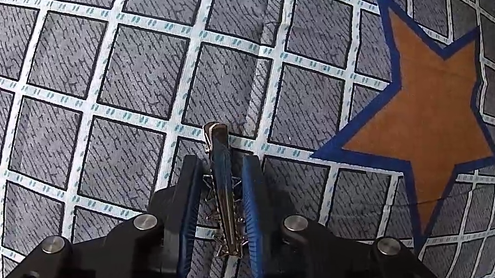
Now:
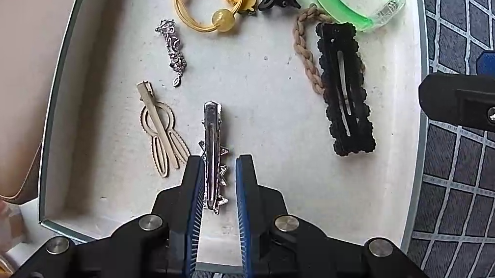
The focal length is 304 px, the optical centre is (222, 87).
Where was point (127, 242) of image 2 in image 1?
on the gripper
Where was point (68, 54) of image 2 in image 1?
out of view
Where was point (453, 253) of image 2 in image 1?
out of view
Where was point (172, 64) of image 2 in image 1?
out of view
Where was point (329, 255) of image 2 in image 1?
on the gripper
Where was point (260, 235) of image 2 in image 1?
on the gripper
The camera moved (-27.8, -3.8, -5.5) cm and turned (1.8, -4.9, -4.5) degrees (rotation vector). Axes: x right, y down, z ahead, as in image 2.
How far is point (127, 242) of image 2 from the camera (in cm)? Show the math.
Same point in image 1: it moves with the camera, so can't triangulate
Depth ~ 6.9 cm
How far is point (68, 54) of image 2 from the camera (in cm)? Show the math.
Same point in image 1: out of view, so can't triangulate
Depth ~ 14.9 cm
